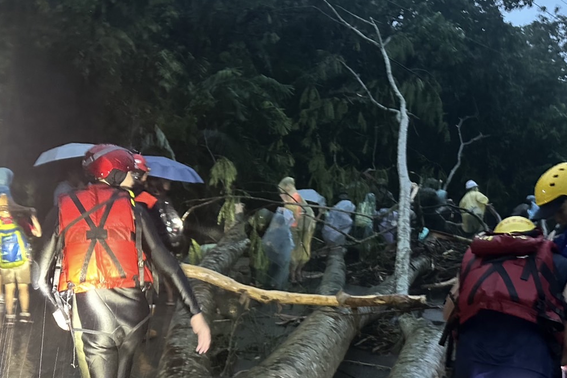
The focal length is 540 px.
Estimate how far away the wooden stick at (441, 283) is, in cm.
474.2
